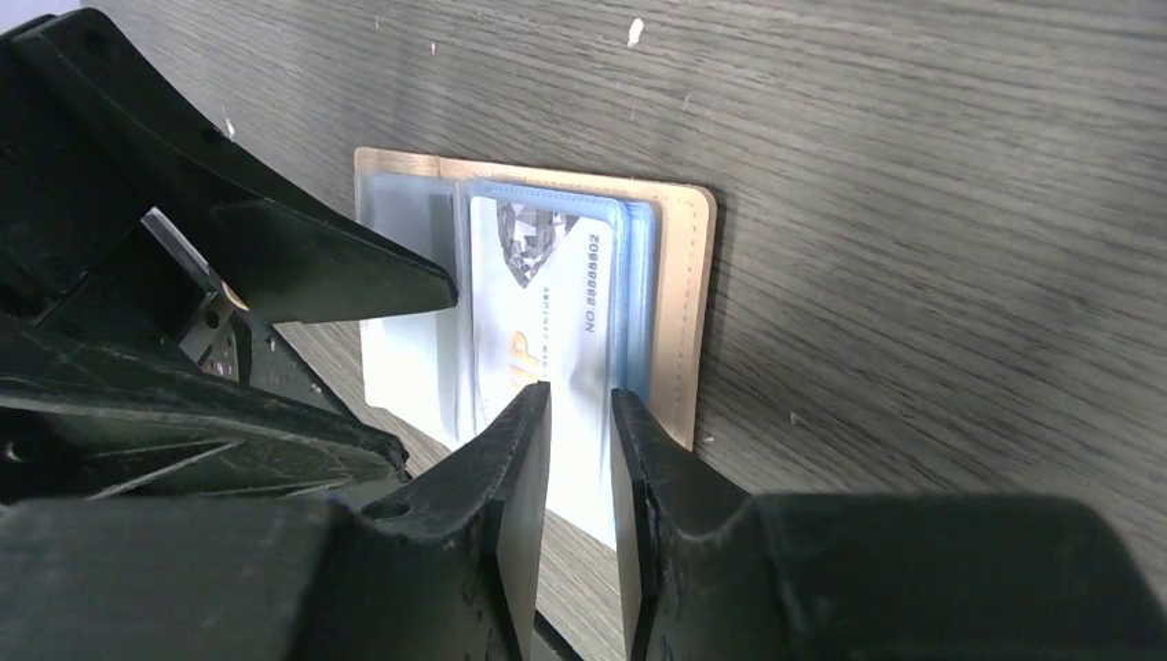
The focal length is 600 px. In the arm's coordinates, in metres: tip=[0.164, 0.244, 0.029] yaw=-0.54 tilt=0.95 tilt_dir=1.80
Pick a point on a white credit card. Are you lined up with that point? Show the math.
White credit card: at (541, 251)
Where the gripper would land if lowered vertically: (601, 390)
Offset right in the picture ≈ -0.020 m
Offset up in the picture ≈ 0.035 m
Picture right, in the arm's axes = (cos(yaw), sin(yaw)) = (cos(-0.54), sin(-0.54)) = (0.858, -0.514)
Picture up, in the arm's axes = (-sin(yaw), cos(yaw)) = (0.514, 0.858)
Move = offset right × picture right + offset up × picture up = -0.020 × (0.858, -0.514) + 0.035 × (0.514, 0.858) = (0.001, 0.040) m
New position = tip + move = (0.164, 0.244) + (0.001, 0.040) = (0.165, 0.284) m
Distance to move = √(0.001² + 0.040²) = 0.040 m
Lined up (within 0.02 m)? 0.040 ≥ 0.02, so no
